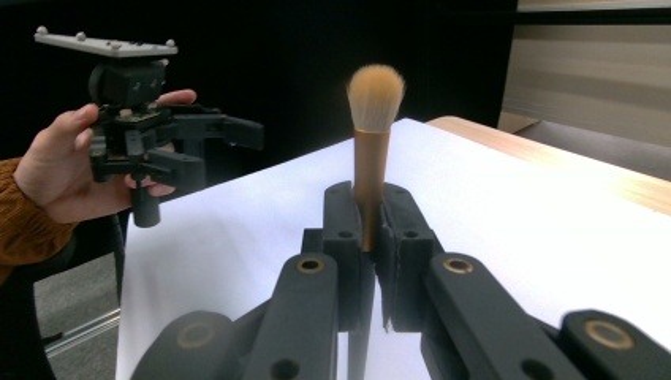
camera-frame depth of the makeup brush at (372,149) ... 86 millimetres.
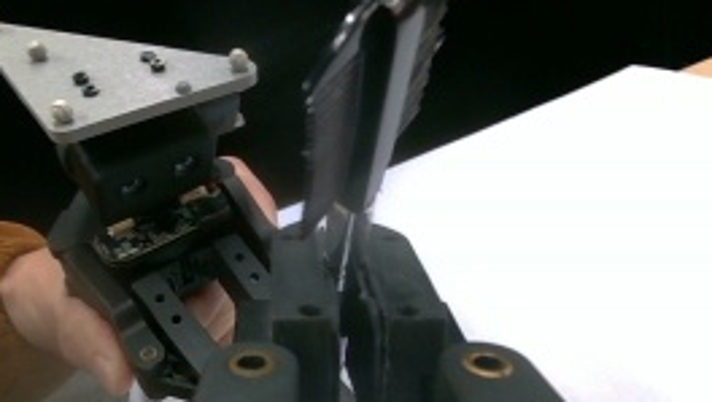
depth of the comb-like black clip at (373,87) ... 81 millimetres.
